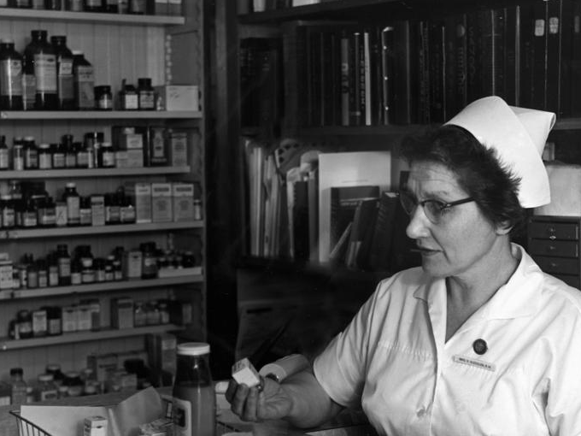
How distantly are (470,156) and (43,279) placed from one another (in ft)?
8.91

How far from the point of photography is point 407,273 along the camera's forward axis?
231 centimetres

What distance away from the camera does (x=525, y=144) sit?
206cm

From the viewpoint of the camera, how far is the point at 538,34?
265 cm

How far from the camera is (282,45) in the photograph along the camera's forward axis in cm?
367

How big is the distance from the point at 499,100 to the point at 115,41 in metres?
2.99

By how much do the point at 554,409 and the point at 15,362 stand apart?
3190 mm

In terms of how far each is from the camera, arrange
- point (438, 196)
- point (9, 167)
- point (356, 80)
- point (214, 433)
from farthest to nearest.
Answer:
point (9, 167) → point (356, 80) → point (438, 196) → point (214, 433)

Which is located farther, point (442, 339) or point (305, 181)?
point (305, 181)

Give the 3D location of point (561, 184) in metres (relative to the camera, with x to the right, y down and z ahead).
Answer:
(0.64, -0.08, 2.56)

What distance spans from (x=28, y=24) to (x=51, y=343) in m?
1.31

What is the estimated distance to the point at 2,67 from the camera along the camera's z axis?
422cm

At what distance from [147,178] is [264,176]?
3.74ft

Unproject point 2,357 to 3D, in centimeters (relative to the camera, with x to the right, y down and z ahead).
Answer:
(-122, 59, 459)

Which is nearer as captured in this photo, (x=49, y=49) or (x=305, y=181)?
(x=305, y=181)

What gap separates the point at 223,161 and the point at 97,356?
1086mm

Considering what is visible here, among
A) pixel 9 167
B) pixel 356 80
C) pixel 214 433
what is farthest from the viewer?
pixel 9 167

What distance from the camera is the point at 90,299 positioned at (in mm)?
4663

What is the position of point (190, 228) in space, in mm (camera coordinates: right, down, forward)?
(-437, 47, 4777)

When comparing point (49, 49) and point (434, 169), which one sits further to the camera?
point (49, 49)

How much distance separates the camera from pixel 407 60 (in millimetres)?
3084

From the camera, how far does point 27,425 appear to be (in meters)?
1.79

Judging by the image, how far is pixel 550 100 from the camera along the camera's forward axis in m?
2.61
